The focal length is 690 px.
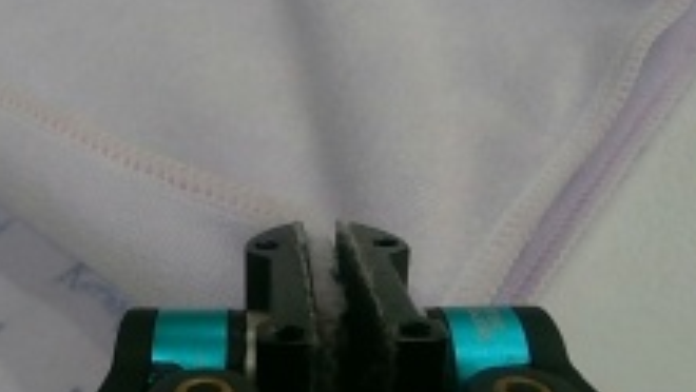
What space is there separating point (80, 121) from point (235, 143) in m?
0.04

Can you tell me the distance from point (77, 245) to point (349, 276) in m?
0.08

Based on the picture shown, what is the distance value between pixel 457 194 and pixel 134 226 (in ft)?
0.23

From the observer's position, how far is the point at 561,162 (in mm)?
165

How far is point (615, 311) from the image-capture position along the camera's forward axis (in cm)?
14.8

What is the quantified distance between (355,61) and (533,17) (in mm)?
54

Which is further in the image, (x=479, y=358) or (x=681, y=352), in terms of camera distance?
(x=681, y=352)

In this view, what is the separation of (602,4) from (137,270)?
145 millimetres

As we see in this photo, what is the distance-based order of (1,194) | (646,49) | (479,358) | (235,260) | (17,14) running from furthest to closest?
1. (17,14)
2. (646,49)
3. (1,194)
4. (235,260)
5. (479,358)

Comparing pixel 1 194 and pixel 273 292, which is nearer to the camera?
pixel 273 292

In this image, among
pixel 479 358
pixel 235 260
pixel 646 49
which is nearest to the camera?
pixel 479 358

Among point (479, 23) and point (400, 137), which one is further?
point (479, 23)

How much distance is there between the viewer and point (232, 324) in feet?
0.28

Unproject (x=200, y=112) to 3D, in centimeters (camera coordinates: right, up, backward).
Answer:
(-3.9, 2.2, -18.0)

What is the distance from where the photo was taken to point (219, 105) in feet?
0.59

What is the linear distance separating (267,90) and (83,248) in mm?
65

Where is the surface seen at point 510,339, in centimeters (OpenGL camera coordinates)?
(1.9, -1.7, -8.4)

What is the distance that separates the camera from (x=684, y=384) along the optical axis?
13.7cm

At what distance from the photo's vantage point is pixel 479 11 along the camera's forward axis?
0.670 ft

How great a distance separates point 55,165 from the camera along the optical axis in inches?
6.11

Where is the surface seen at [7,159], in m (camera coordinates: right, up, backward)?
(-0.082, 0.009, -0.158)

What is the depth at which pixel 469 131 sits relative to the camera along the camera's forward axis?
174mm

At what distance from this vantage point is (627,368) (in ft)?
0.46
